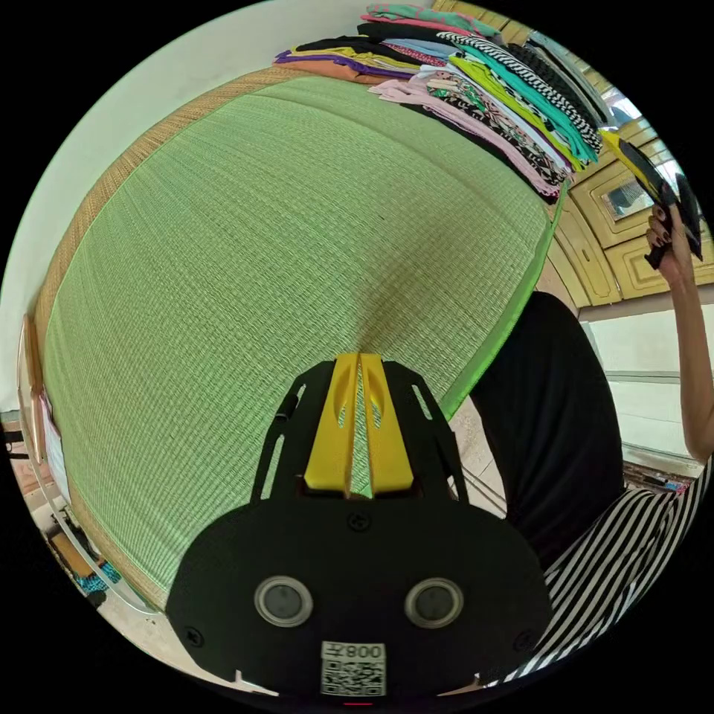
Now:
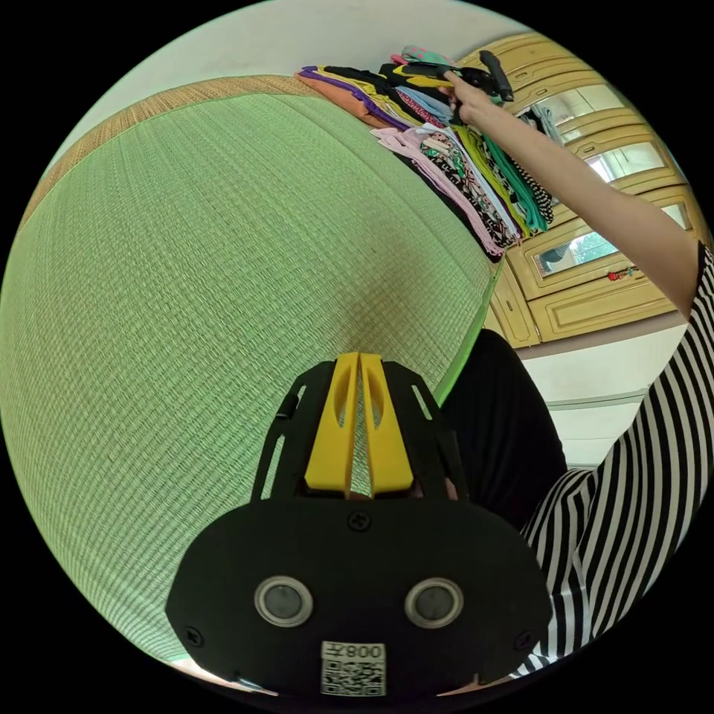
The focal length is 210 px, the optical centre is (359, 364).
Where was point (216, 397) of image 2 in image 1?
[240, 385]
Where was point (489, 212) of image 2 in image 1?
[528, 145]
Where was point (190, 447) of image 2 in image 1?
[225, 424]
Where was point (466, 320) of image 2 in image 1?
[512, 280]
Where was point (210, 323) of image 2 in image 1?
[230, 326]
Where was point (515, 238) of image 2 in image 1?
[566, 172]
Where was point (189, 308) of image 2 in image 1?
[213, 317]
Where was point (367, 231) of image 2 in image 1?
[372, 198]
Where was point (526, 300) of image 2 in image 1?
[602, 249]
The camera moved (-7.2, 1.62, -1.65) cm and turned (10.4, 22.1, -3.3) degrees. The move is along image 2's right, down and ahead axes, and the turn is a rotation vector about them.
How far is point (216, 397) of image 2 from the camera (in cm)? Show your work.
Same point in image 1: (240, 385)
Lens distortion: too large to triangulate
Depth by eye ≈ 14.6 cm
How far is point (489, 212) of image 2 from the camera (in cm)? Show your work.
Same point in image 1: (528, 145)
Lens distortion: too large to triangulate
Depth by eye ≈ 36.1 cm
